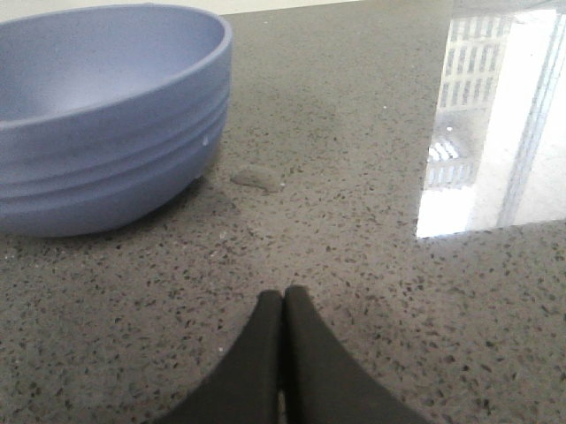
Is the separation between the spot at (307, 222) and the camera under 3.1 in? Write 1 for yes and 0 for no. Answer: 0
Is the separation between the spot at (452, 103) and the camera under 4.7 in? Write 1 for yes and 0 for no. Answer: 0
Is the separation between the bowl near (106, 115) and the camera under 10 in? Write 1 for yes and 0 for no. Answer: 1
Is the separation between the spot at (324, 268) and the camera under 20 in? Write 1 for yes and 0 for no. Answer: 1
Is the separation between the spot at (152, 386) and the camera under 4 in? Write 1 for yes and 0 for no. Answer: 0
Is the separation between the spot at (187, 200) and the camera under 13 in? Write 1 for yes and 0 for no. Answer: 1
